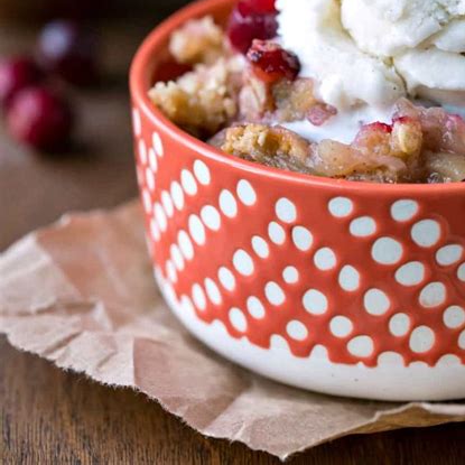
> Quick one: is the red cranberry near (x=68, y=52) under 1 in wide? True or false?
true
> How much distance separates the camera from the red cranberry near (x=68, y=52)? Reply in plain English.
Relative to the camera, the red cranberry near (x=68, y=52) sits at a depth of 44.1 cm.
